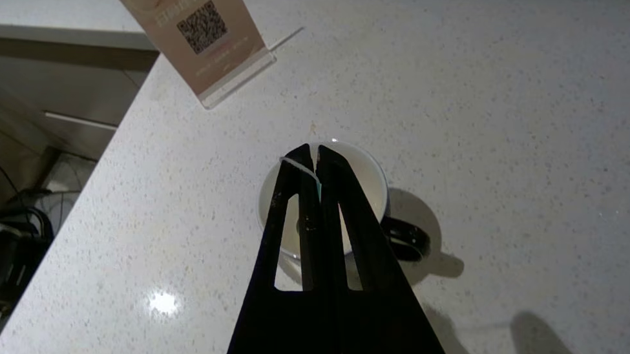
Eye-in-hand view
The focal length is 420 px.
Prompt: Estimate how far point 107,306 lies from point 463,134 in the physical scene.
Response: around 37.2 centimeters

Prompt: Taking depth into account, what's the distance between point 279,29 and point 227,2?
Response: around 9.3 centimeters

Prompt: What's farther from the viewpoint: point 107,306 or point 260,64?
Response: point 260,64

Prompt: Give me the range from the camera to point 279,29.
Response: around 50.2 centimeters

